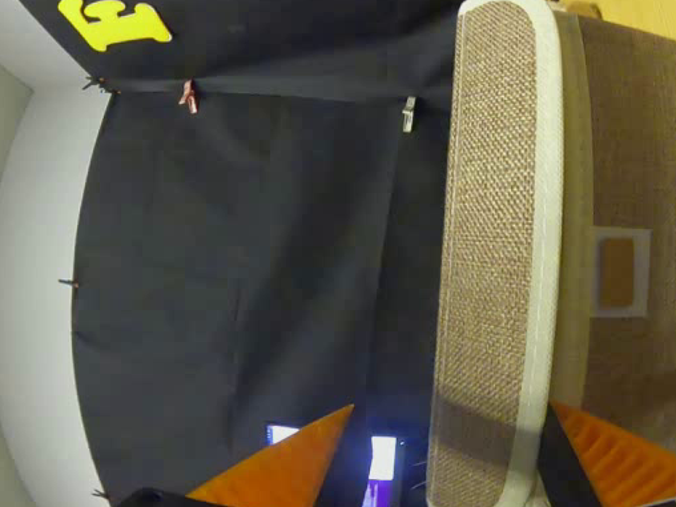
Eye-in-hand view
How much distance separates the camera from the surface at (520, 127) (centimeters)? Approximately 12.0 cm.
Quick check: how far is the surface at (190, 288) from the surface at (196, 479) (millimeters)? It's about 652 mm.
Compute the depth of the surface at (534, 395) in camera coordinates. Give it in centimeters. About 11.3 cm.
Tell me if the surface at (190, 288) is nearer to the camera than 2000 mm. Yes
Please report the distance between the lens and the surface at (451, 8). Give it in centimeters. Depth: 78.2 cm.
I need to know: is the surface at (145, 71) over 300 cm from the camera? No
